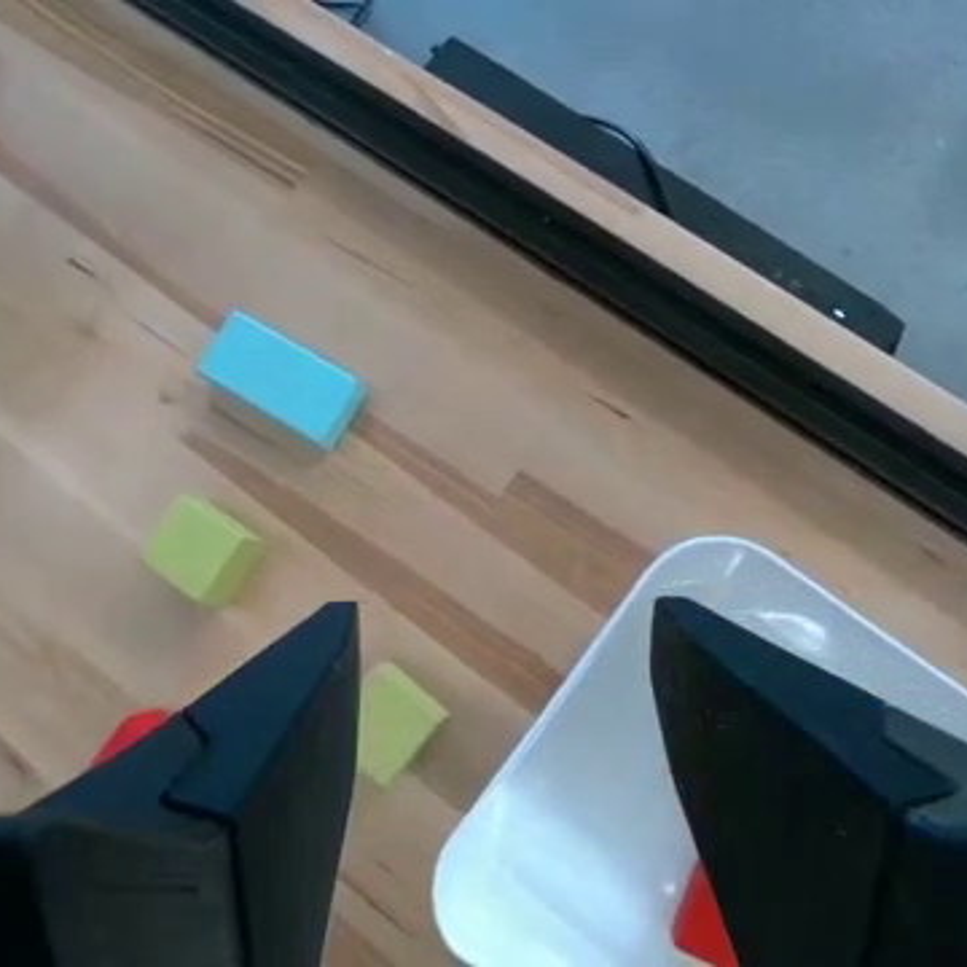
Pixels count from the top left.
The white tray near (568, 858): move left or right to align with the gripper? left
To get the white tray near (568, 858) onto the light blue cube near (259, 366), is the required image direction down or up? up
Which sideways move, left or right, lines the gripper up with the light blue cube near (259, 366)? left
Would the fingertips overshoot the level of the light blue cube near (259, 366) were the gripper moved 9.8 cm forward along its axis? no
